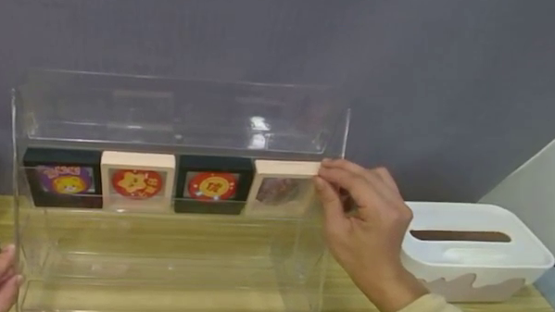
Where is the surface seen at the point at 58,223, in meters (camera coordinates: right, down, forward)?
(-0.292, 0.097, 0.535)

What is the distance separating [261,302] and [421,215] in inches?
9.64

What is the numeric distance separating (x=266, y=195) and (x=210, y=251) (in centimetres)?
17.2

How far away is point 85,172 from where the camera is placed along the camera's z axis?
1.276ft

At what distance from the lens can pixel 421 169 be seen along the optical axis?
0.685 metres

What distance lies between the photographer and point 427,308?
14.74 inches

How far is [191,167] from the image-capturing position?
16.23 inches

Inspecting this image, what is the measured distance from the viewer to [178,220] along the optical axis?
592 mm

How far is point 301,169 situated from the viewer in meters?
0.429

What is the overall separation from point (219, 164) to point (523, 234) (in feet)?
1.433

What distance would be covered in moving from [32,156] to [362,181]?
0.301 m

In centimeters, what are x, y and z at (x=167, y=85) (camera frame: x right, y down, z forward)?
(-12.6, -9.1, 50.7)

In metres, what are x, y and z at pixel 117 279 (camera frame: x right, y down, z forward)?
(-0.195, 0.169, 0.499)

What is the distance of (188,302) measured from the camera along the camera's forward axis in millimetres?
498

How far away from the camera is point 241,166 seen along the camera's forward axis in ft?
1.406

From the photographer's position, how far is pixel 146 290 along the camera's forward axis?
19.56 inches

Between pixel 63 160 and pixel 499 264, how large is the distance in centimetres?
51.9
